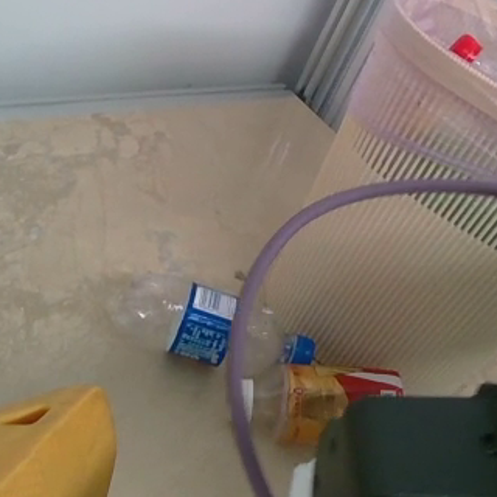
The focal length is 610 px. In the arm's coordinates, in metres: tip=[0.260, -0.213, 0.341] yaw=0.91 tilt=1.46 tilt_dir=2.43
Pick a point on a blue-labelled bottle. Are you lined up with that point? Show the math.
Blue-labelled bottle: pixel (194, 323)
Where the gripper would land if it went straight down: below the image
Gap right in the image ≈ 0.020 m
Gap up in the image ≈ 0.263 m
Image right, in the arm's axes = (cos(yaw), sin(yaw)) = (cos(0.91), sin(0.91)) = (0.614, 0.790)
Image up, in the arm's axes = (-sin(yaw), cos(yaw)) = (-0.790, 0.614)
Move = gap right × image right + gap up × image up = 0.020 × (0.614, 0.790) + 0.263 × (-0.790, 0.614) = (-0.195, 0.177) m
Target = tip + move = (0.260, -0.213) + (-0.195, 0.177) = (0.065, -0.036) m
Length of the move = √((-0.195)² + 0.177²) = 0.263 m
Lined up (within 0.02 m)? 0.263 ≥ 0.02, so no
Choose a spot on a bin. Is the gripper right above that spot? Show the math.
Bin: pixel (443, 236)
Where the gripper would land if it went straight down: below the image
Gap right in the image ≈ 0.157 m
Gap up in the image ≈ 0.280 m
Image right, in the arm's axes = (cos(yaw), sin(yaw)) = (cos(0.91), sin(0.91)) = (0.614, 0.790)
Image up, in the arm's axes = (-sin(yaw), cos(yaw)) = (-0.790, 0.614)
Move = gap right × image right + gap up × image up = 0.157 × (0.614, 0.790) + 0.280 × (-0.790, 0.614) = (-0.125, 0.296) m
Target = tip + move = (0.260, -0.213) + (-0.125, 0.296) = (0.135, 0.083) m
Length of the move = √((-0.125)² + 0.296²) = 0.321 m
Lined up (within 0.02 m)? 0.321 ≥ 0.02, so no
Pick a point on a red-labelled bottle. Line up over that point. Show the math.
Red-labelled bottle: pixel (326, 389)
Where the gripper would land if it went straight down: below the image
Gap right in the image ≈ 0.126 m
Gap up in the image ≈ 0.234 m
Image right, in the arm's axes = (cos(yaw), sin(yaw)) = (cos(0.91), sin(0.91)) = (0.614, 0.790)
Image up, in the arm's axes = (-sin(yaw), cos(yaw)) = (-0.790, 0.614)
Move = gap right × image right + gap up × image up = 0.126 × (0.614, 0.790) + 0.234 × (-0.790, 0.614) = (-0.107, 0.243) m
Target = tip + move = (0.260, -0.213) + (-0.107, 0.243) = (0.153, 0.030) m
Length of the move = √((-0.107)² + 0.243²) = 0.266 m
Lined up before moving (within 0.02 m)? 0.266 ≥ 0.02, so no
